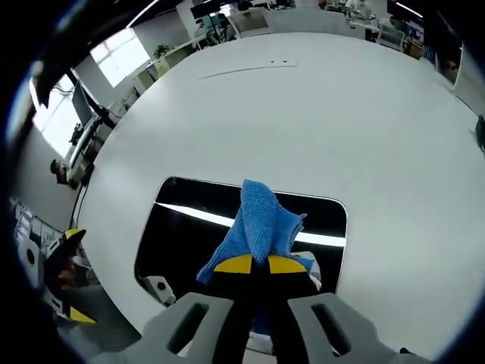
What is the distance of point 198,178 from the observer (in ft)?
0.643

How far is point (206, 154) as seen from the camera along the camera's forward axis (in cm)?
21.4

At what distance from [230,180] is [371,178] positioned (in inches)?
6.38

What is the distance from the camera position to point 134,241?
18.0cm

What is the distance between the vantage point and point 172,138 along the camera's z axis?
262mm

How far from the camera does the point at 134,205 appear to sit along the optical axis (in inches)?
8.40

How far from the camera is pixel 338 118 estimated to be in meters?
0.188

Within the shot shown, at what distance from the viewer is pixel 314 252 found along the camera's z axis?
4.71 inches

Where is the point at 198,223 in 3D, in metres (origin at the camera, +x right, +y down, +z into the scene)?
(-0.058, 0.041, 0.162)

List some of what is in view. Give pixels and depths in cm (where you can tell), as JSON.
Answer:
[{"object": "dark rectangular mirror", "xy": [188, 227]}, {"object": "blue cleaning cloth", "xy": [257, 220], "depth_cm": 11.5}, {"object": "round white table", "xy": [303, 113], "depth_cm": 20.8}]

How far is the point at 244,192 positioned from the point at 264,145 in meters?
0.090

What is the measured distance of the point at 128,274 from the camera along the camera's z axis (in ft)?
0.512

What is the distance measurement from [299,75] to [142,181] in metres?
0.374

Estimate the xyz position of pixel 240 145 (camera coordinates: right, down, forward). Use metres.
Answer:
(-0.015, -0.052, 0.205)

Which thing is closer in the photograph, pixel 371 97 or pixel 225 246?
pixel 225 246

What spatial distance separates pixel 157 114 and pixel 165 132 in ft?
0.461

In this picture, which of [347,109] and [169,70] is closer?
[347,109]

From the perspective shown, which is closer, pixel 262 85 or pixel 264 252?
pixel 264 252
